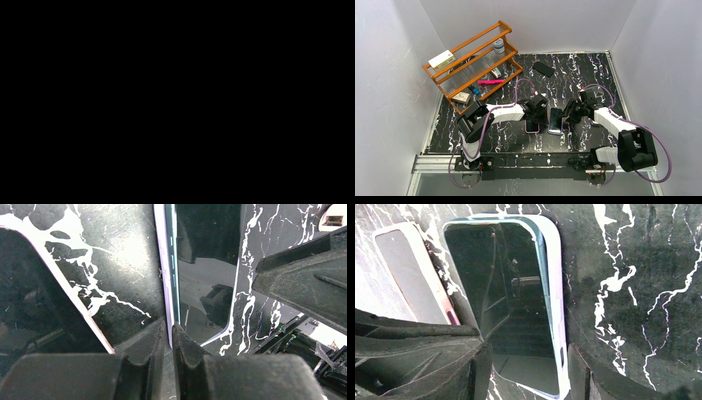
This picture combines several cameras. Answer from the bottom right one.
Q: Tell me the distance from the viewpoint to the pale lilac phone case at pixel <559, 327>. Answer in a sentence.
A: It's about 16.5 cm away.
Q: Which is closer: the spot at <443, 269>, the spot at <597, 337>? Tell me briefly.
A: The spot at <597, 337>, it seems.
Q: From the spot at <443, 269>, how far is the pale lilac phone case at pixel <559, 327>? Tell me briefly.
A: Around 13.1 cm, point to point.
